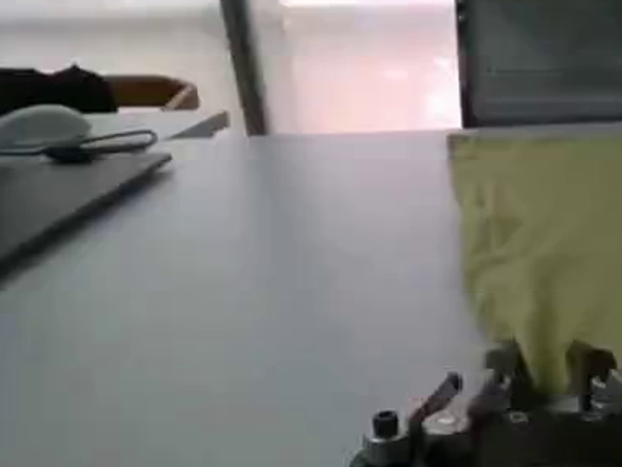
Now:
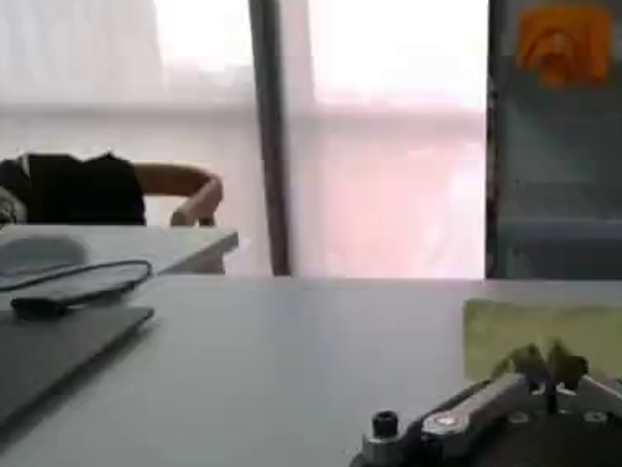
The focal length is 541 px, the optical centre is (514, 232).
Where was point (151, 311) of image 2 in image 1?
[168, 155]
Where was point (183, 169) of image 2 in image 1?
[155, 78]
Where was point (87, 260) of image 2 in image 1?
[91, 134]
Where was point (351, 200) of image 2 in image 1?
[327, 102]
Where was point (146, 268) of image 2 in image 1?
[151, 136]
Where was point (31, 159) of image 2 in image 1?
out of view
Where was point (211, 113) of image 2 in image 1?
[173, 20]
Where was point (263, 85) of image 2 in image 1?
out of view
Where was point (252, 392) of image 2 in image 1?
[271, 198]
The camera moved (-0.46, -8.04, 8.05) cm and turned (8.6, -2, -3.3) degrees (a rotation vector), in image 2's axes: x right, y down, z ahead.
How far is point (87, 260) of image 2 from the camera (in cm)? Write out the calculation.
In image 1: (91, 134)
Lens distortion: small
Without the rotation = (91, 134) rotated by (-8.6, 2, 3.3) degrees = (132, 195)
Shift in y = 195 − 260 = -65 px
Pixels from centre = 195 − 232 = -37 px
Depth = (focal length × move down − pixels from centre × move ahead) ÷ shift = (541 × (-8.04) − (-37) × 8.05) ÷ (-65) = (-4349.64 − (-297.85)) ÷ (-65) = -4051.79 ÷ (-65) = 62.3 cm
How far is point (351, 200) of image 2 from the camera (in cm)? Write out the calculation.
In image 1: (327, 102)
Lens distortion: small
Without the rotation = (327, 102) rotated by (-8.6, 2, 3.3) degrees = (358, 177)
Shift in y = 177 − 200 = -23 px
Pixels from centre = 177 − 232 = -55 px
Depth = (focal length × move down − pixels from centre × move ahead) ÷ shift = (541 × (-8.04) − (-55) × 8.05) ÷ (-23) = (-4349.64 − (-442.75)) ÷ (-23) = -3906.89 ÷ (-23) = 169.9 cm
